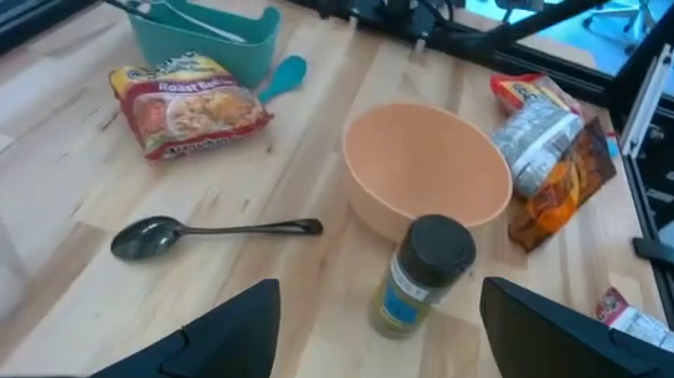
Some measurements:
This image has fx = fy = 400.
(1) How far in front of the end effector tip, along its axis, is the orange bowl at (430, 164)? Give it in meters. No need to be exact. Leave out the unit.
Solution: 0.31
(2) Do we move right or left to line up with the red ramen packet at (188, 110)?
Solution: left
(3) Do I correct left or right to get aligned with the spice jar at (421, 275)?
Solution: right
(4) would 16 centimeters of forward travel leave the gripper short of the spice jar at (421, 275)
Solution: no
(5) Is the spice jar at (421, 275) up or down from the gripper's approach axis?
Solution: down
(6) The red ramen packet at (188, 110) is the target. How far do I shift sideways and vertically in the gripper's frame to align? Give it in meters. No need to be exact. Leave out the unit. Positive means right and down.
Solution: (-0.16, -0.03)
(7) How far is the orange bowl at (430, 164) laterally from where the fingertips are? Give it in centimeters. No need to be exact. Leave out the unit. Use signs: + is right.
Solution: 7
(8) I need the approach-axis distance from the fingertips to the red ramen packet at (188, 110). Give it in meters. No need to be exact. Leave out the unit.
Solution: 0.28
